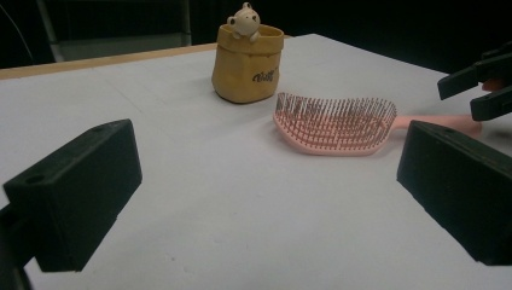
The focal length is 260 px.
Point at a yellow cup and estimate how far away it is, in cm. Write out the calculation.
Position in the image: (245, 64)
Edges: (215, 59), (277, 68)
Apparent span = √((277 − 215)² + (68 − 59)²) = 63 px
Actual span ≈ 7.4 cm
Distance from the camera = focal length × actual span / apparent span = 260 × 7.4 / 63 = 30.5 cm
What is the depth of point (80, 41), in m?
1.434
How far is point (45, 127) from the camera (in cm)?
23.5
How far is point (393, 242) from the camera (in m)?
0.173
